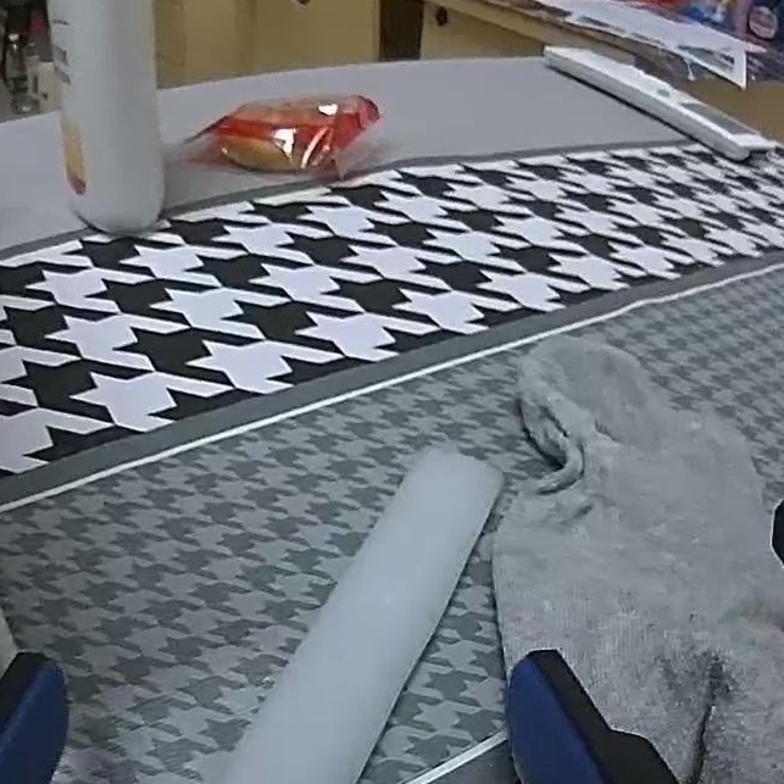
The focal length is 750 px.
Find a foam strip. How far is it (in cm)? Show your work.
Position in the image: (360, 651)
Edges: (308, 627), (405, 687)
Size in pixels = √((405 − 308)² + (687 − 627)²) = 114 px
Physical size ≈ 2.2 cm
Distance from the camera = focal length × physical size ÷ size in pixels = 750 × 2.2 ÷ 114 = 14.5 cm
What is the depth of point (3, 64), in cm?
250.9
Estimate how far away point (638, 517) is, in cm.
16.5
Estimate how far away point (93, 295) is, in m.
0.238
